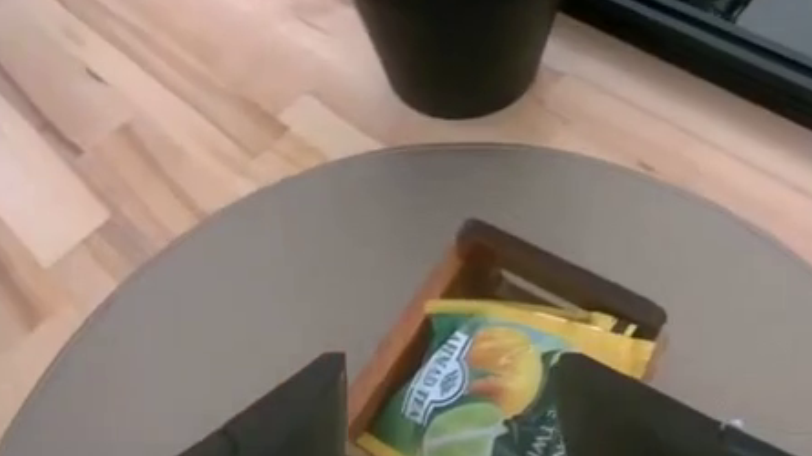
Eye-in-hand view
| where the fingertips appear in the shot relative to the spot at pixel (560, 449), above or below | Above. |
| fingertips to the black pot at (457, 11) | 6.7 inches. |
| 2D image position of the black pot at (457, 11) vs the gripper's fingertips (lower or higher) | Higher. |
